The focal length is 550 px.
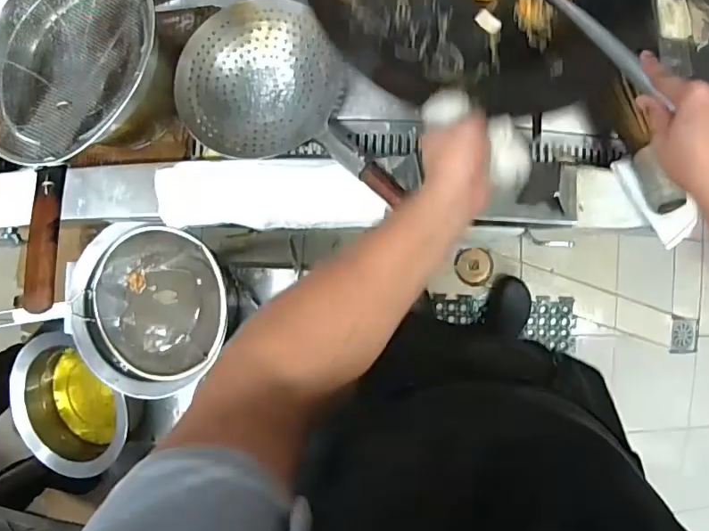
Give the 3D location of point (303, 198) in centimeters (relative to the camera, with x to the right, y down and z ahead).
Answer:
(-6.7, -8.7, 71.3)

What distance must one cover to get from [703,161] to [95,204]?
727 millimetres

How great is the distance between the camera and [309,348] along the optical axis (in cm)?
40.2

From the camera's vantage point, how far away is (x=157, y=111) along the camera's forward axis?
0.678 meters

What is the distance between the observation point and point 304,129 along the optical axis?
2.405 feet

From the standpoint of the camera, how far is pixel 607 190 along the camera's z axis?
675mm

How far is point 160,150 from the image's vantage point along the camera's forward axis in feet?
2.519

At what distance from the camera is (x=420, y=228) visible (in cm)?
47.0

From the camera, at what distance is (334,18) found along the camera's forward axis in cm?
57.9

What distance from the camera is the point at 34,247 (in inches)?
20.62

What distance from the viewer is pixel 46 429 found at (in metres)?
0.856

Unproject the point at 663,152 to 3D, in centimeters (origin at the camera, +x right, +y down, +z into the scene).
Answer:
(23.1, -9.0, 36.2)

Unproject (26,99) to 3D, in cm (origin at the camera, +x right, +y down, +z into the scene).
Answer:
(-42.5, -21.7, 59.0)
